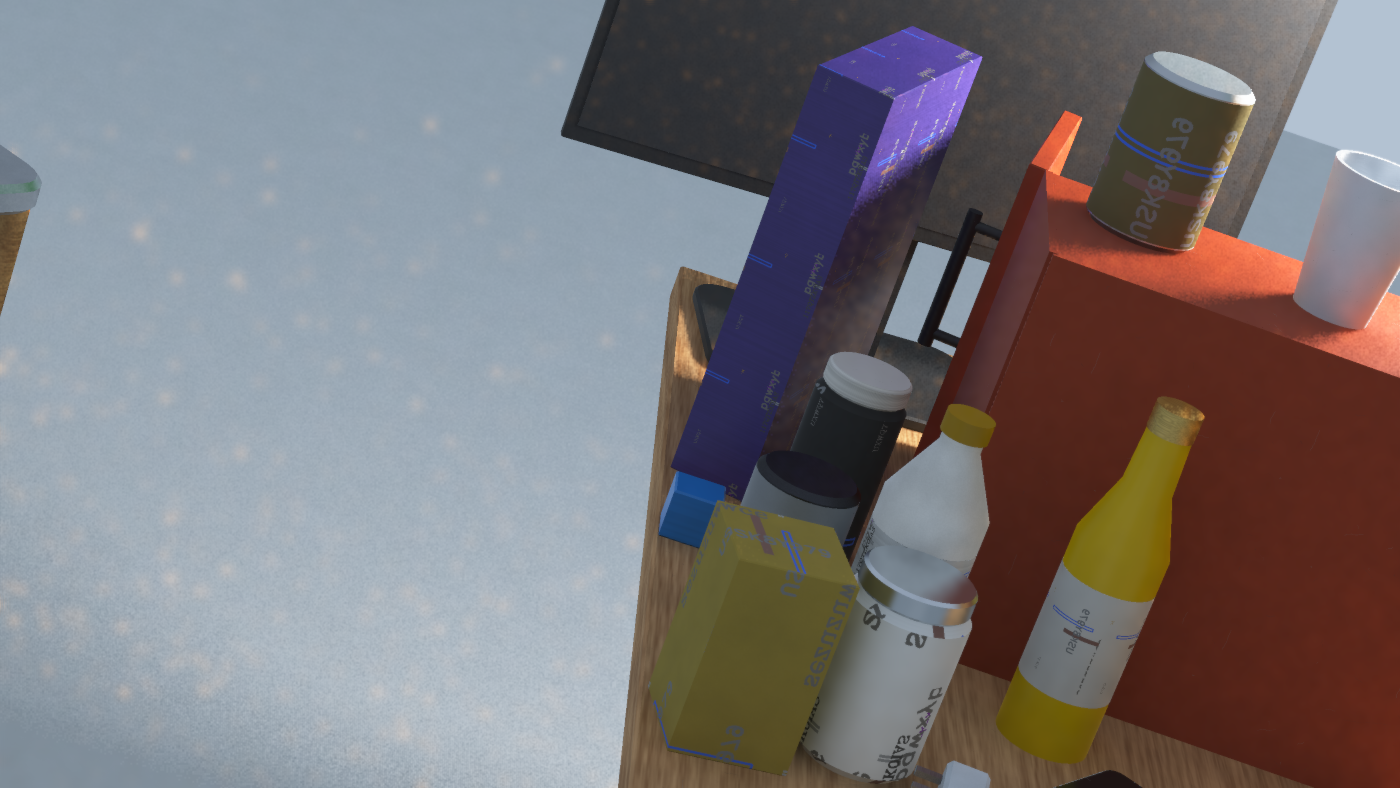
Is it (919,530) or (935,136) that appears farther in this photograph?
(935,136)

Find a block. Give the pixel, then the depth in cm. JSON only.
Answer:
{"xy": [689, 508], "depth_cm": 213.3}

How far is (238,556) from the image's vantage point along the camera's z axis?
3437 millimetres

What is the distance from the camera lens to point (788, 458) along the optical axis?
1999mm

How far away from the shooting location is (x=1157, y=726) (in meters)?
2.120

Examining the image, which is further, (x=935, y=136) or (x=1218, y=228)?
(x=1218, y=228)

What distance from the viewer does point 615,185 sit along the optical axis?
4.954 m

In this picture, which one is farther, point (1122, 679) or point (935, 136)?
point (935, 136)

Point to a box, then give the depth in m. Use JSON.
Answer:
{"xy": [752, 638], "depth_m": 1.852}

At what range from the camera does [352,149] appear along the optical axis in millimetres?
4707

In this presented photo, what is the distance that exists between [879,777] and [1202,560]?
0.954 ft

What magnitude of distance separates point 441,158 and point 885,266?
100.11 inches

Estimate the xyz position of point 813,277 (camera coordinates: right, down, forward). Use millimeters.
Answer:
(74, -76, 2181)

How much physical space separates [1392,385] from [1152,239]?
0.177m

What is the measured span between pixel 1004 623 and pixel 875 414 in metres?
0.157

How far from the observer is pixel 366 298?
165.69 inches

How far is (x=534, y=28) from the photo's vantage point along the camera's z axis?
5568 millimetres

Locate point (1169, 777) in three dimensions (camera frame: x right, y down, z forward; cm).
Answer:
(29.1, 23.8, 206.7)

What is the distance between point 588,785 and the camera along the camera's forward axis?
3241mm
